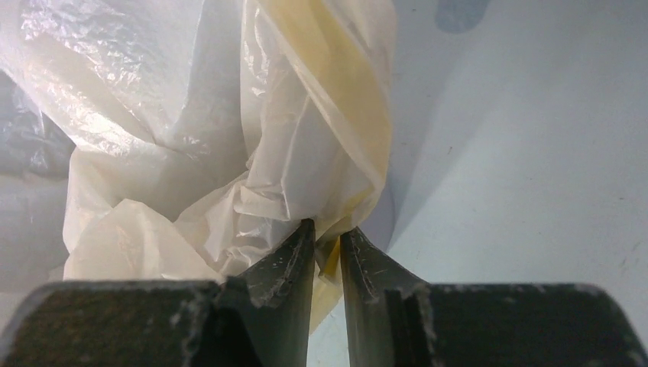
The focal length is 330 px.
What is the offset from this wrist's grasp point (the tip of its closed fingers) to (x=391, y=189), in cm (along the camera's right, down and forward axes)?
(7.5, -1.1, 22.2)

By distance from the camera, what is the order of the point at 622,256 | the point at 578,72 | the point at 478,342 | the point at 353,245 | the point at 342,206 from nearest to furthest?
the point at 478,342, the point at 353,245, the point at 342,206, the point at 622,256, the point at 578,72

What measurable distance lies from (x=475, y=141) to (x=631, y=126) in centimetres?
13.0

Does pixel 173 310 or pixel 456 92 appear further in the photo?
pixel 456 92

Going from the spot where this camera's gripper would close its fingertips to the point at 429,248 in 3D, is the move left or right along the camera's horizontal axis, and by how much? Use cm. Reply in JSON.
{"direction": "right", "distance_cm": 10.9}

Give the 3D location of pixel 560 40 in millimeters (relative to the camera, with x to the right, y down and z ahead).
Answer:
(242, -149, 337)

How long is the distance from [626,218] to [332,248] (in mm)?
297

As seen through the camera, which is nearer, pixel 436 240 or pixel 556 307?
pixel 556 307

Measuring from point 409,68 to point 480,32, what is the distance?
8.6cm

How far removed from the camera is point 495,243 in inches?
12.51

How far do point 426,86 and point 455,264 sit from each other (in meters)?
0.202

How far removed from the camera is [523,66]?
34.5 cm

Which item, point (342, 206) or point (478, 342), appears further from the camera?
point (342, 206)

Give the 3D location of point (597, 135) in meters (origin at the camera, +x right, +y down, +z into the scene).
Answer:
(0.254, -0.045, 0.305)

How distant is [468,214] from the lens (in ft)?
1.095

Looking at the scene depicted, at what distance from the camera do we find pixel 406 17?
41.4cm

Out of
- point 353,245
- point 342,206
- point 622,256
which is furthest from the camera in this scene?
point 622,256

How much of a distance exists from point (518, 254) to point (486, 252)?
2.8cm

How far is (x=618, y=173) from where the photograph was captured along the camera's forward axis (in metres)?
0.292

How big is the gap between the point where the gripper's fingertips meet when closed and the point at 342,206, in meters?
0.019

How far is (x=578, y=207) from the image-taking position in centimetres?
29.8

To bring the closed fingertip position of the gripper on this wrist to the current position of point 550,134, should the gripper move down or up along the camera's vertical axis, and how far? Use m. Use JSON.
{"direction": "up", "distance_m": 0.065}

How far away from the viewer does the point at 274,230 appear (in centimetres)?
13.3

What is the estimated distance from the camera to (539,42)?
13.57 inches

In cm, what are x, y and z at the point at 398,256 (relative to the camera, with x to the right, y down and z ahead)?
(7.7, 7.8, 35.2)

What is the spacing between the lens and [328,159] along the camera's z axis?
0.426 ft
